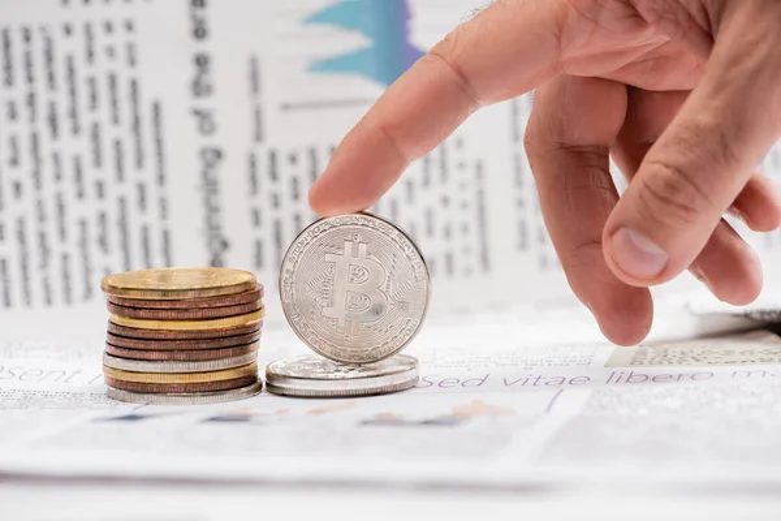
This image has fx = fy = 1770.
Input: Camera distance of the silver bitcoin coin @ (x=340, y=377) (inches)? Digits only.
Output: 18.2
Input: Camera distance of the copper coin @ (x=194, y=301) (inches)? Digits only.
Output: 18.1
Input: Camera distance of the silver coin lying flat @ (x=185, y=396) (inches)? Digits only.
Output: 18.1
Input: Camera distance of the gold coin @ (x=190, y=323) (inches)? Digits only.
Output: 18.1
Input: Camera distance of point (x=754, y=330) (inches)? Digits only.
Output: 21.3
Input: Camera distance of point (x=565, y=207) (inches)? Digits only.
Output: 19.6
